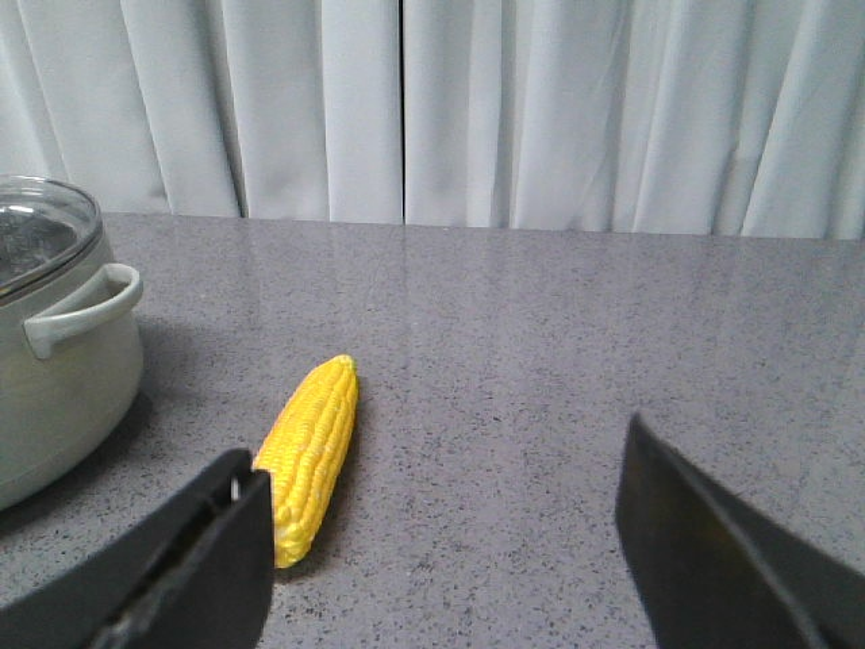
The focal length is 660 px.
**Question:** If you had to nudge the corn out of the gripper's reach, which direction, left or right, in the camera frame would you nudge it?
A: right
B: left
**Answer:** B

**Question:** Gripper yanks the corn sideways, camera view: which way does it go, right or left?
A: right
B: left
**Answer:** A

